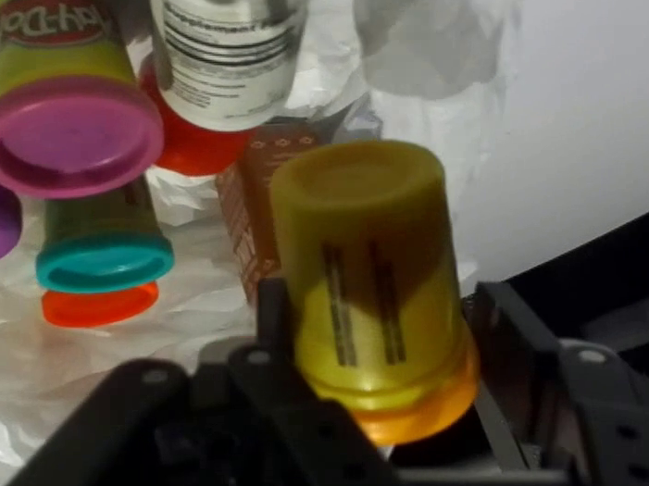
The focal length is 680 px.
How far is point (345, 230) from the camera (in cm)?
13.8
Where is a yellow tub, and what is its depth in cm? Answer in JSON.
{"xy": [368, 280], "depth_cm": 13.9}
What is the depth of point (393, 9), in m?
0.190
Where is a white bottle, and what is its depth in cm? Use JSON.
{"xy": [231, 12], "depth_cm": 17.3}
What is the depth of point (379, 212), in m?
0.136
